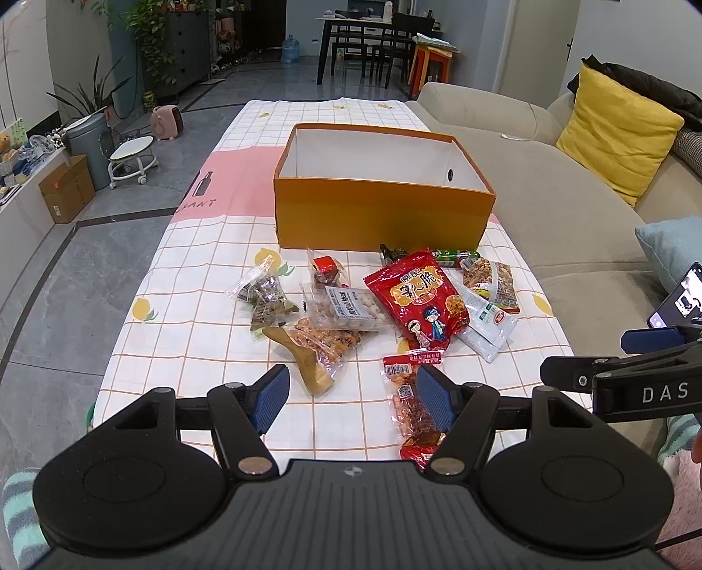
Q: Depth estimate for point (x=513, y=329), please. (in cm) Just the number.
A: 36.4
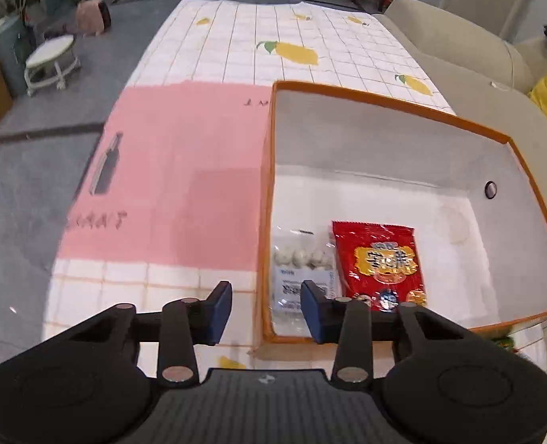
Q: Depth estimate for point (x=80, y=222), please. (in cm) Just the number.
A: 27.5
